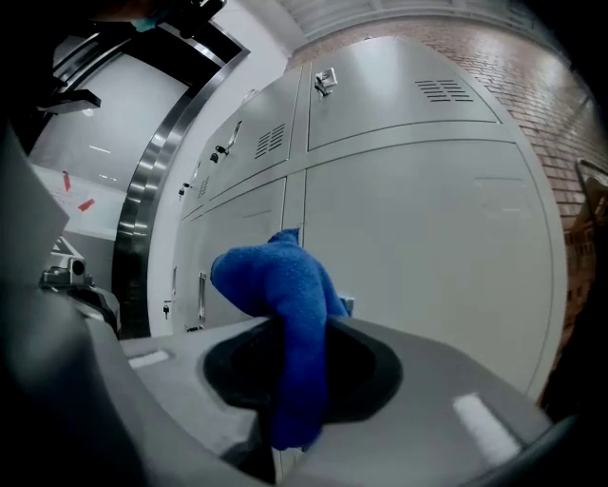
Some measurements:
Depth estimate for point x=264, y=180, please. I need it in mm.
212 mm
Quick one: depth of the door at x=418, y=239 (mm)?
100 mm
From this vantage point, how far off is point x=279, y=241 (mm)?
109 mm
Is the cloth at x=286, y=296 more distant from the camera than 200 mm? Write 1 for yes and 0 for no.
0
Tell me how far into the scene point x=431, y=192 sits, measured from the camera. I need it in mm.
97 mm
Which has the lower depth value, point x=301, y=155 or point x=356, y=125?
point x=356, y=125
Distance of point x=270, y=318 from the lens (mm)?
87 mm
